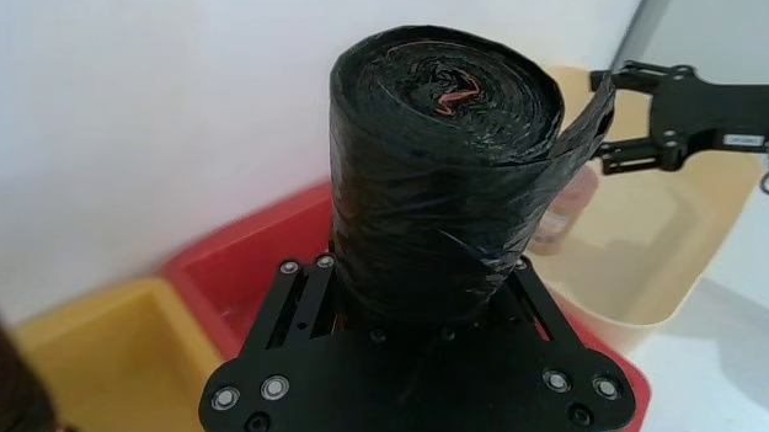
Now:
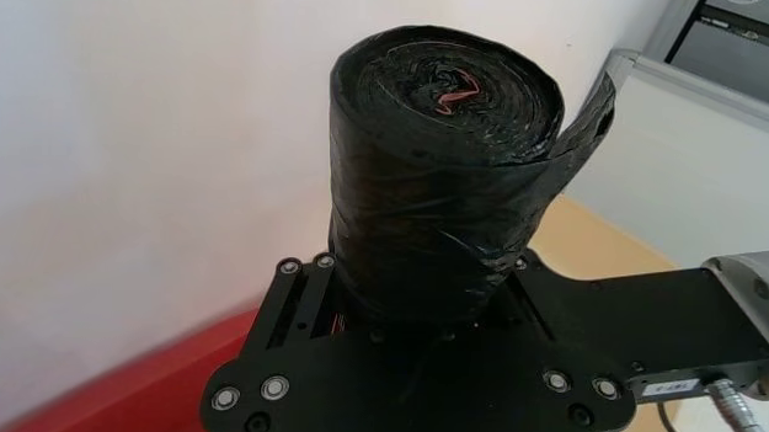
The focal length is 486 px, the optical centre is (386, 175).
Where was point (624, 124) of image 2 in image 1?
[688, 14]
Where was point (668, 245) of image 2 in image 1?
hidden
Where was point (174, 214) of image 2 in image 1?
[281, 94]
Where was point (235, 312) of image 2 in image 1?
[329, 184]
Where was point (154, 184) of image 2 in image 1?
[266, 67]
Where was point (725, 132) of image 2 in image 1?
out of view
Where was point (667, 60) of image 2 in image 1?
out of view
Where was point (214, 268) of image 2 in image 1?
[312, 144]
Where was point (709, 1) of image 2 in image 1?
out of view
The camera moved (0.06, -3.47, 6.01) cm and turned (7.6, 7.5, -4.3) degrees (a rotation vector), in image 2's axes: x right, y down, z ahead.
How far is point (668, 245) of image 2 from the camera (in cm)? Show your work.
Same point in image 1: hidden, so can't triangulate
Depth ~ 86.9 cm
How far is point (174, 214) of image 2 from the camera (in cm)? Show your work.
Same point in image 1: (281, 94)
Lens distortion: small
Corrected for the turn = (281, 94) rotated by (-7.6, -7.5, 4.3) degrees = (218, 147)
Parallax in y = 147 - 214 = -67 px
Pixels from centre = 147 - 175 = -28 px
Depth = (focal length * move down - pixels from centre * move ahead) / parallax = (486 * (-3.47) - (-28) * 6.01) / (-67) = (-1686.42 - (-168.28)) / (-67) = -1518.14 / (-67) = 22.7 cm
